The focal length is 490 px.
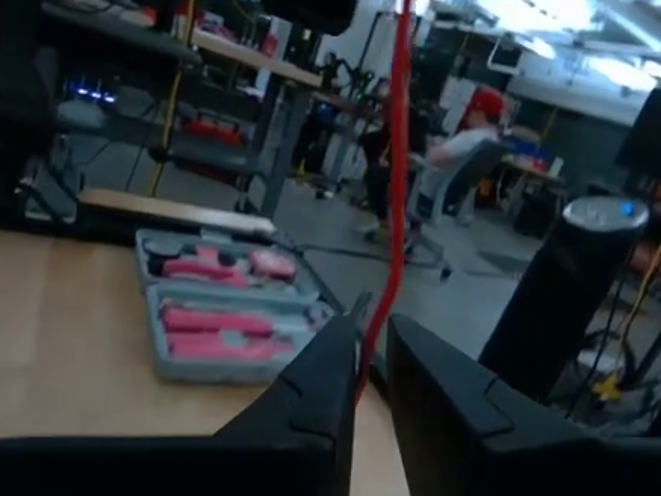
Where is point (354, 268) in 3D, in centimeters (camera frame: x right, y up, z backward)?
(14.5, -12.5, -299.2)

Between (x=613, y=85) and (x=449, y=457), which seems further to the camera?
(x=613, y=85)

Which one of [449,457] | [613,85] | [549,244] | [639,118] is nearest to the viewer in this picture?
[449,457]

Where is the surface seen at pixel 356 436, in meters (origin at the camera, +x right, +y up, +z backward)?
(0.021, -0.159, -0.412)

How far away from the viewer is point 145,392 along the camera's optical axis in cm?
37.4

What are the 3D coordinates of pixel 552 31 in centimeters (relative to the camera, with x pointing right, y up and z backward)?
(217.8, 212.9, -483.0)

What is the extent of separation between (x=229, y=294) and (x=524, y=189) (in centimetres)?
510.3

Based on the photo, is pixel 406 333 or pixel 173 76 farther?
pixel 173 76

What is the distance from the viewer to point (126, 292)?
19.22 inches

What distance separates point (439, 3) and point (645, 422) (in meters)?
4.56

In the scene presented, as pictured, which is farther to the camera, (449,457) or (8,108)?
(8,108)

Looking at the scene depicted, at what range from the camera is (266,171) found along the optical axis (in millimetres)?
2943

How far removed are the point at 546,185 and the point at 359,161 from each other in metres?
2.03

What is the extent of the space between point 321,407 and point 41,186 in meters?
0.58

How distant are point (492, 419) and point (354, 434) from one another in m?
0.38

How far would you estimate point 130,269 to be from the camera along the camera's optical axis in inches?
20.92

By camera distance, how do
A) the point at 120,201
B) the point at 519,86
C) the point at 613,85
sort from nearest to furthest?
the point at 120,201, the point at 613,85, the point at 519,86

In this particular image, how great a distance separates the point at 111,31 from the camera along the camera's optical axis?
2.813 ft

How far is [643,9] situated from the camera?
4.42 metres

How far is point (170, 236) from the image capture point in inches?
23.56

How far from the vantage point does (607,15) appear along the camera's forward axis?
4580 mm

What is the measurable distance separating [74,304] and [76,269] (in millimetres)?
65

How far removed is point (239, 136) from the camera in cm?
347.4
